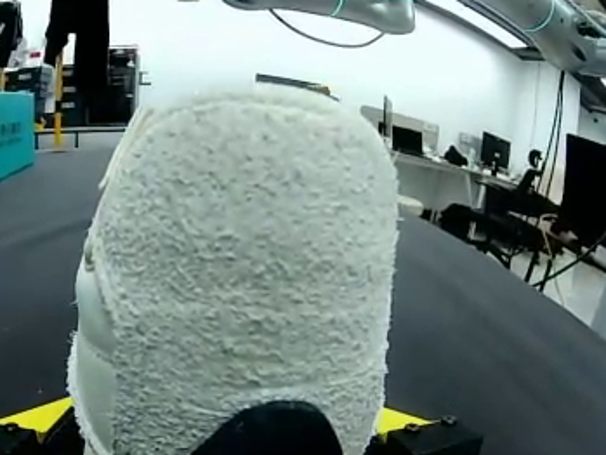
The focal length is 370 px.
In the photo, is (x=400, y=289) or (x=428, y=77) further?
(x=428, y=77)

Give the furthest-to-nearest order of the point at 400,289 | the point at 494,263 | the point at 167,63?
1. the point at 167,63
2. the point at 494,263
3. the point at 400,289

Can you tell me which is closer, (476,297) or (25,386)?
(25,386)

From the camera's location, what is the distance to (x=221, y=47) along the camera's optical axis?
2913mm

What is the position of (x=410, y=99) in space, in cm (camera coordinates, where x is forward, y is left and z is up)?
(368.4, -120.8, 136.1)

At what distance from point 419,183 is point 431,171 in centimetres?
20.3

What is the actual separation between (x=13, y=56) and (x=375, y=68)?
3.24 meters

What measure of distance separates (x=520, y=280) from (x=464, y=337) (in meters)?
0.20

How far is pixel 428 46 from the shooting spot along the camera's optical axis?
11.678ft

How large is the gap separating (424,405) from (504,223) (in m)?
3.24

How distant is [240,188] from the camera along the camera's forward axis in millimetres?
52

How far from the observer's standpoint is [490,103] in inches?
159.15

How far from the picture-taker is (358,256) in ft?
0.19

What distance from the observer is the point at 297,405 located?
0.180 ft

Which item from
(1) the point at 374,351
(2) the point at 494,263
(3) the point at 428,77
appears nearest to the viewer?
(1) the point at 374,351

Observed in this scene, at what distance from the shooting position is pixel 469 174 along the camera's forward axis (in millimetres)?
3675

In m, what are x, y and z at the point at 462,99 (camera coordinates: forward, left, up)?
(3.898, -1.961, 1.509)

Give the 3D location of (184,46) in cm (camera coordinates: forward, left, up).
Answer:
(279.9, 92.8, 160.6)

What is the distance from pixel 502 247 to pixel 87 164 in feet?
11.98

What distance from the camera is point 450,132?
397.8 centimetres

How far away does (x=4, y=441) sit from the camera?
0.149ft

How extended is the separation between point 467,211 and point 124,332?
3.51m

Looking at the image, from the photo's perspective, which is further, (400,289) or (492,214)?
(492,214)
